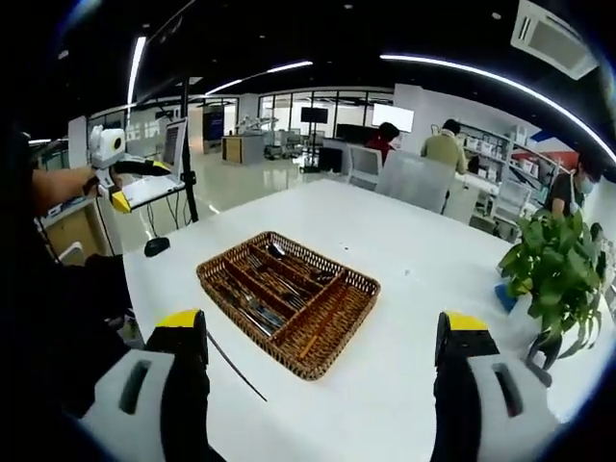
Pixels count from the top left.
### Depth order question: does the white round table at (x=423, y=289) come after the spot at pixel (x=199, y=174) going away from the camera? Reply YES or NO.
NO.

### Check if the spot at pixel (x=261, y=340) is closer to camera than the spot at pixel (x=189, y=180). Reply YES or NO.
YES.

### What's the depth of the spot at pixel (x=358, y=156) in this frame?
218.5 centimetres.

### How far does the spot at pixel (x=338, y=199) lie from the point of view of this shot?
99.2 centimetres.

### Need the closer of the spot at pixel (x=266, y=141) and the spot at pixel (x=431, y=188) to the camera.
The spot at pixel (x=431, y=188).

